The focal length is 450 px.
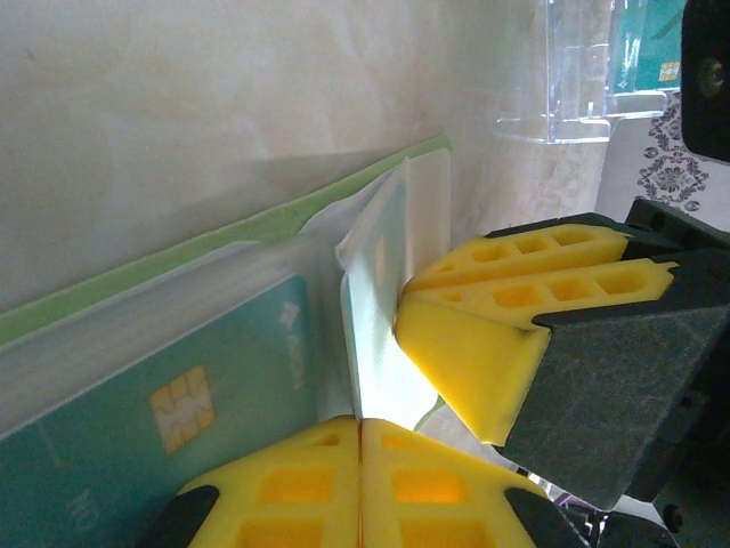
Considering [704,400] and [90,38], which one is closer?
[90,38]

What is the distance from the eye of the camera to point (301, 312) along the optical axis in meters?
0.08

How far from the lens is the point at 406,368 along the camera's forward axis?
0.13 metres

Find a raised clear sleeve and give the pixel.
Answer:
[371,341]

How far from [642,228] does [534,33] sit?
4.25 inches

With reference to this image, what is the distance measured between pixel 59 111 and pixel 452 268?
9.9cm

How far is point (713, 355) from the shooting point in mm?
98

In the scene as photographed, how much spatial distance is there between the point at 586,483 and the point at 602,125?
0.20 meters

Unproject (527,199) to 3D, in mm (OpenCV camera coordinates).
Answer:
(92, -43, 243)

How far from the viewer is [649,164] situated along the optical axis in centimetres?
55.0

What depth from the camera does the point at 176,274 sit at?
0.224 feet

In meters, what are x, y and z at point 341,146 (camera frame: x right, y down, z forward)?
(-0.003, -0.028, 0.097)

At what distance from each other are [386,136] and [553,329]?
2.34 inches

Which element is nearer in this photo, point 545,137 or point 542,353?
point 542,353

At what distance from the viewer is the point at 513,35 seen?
17.2 cm

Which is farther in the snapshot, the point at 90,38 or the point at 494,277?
the point at 494,277

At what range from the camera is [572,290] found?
106 mm

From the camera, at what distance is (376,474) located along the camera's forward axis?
6.7 cm
